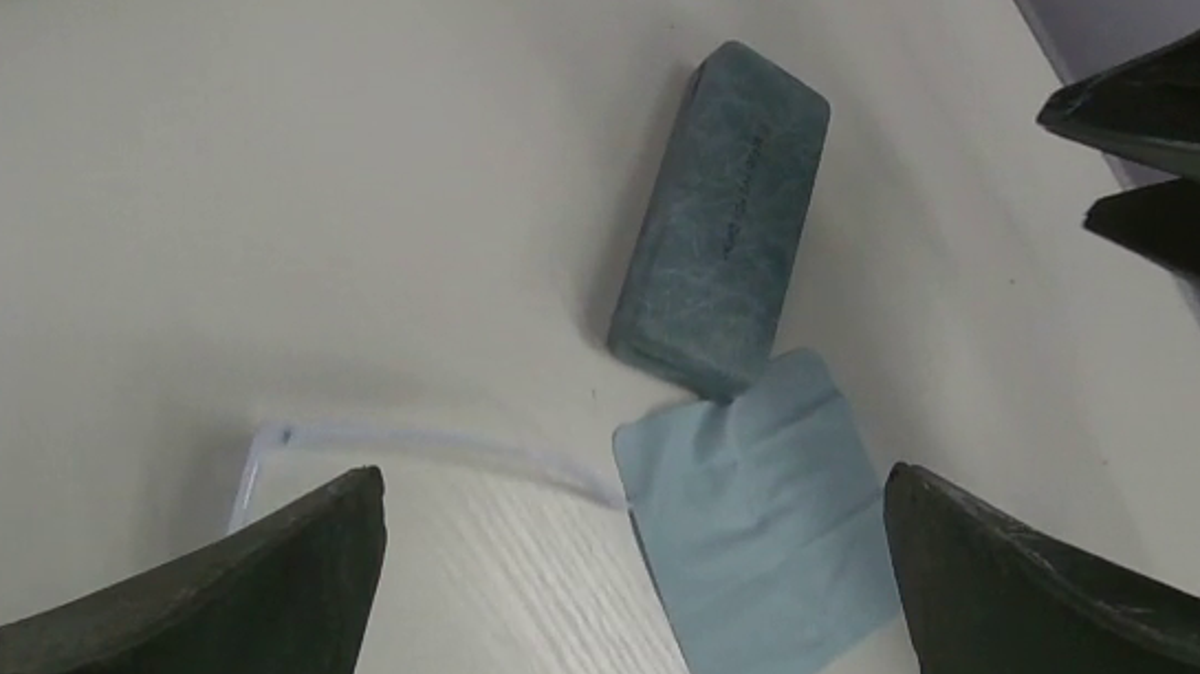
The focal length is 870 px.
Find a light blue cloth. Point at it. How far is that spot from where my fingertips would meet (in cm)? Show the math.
Where the fingertips would meet: at (624, 479), depth ≈ 14.9 cm
Light blue cloth: at (756, 492), depth ≈ 39.2 cm
Forward = object depth − fingertip depth = 39.2 − 14.9 = 24.3 cm
Right of the fingertips ≈ 5.7 cm
Down from the fingertips ≈ 3.5 cm
Distance = √(forward² + right² + down²) = √(24.3² + 5.7² + 3.5²) = 25.2 cm
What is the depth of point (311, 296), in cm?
32.4
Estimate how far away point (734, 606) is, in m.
0.375
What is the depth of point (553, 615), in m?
0.340
